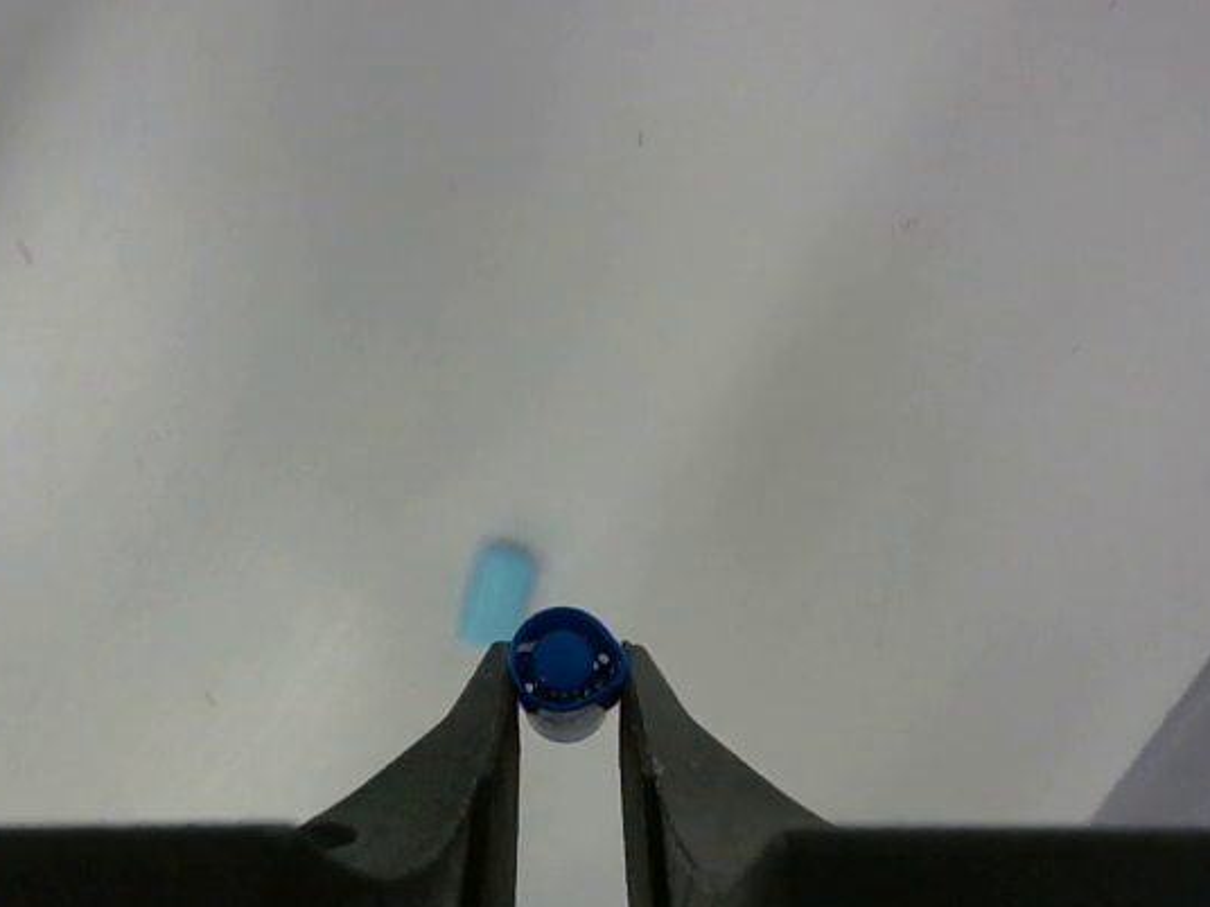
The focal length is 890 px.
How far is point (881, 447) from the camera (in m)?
0.40
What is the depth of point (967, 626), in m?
0.43
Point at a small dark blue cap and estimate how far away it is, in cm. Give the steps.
Location: (567, 659)
Edges: (509, 659), (626, 659)
Apparent span = 626 − 509 = 117 px
Actual span ≈ 1.7 cm
Distance = focal length × actual span ÷ apparent span = 890 × 1.7 ÷ 117 = 12.9 cm
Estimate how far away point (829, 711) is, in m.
0.42
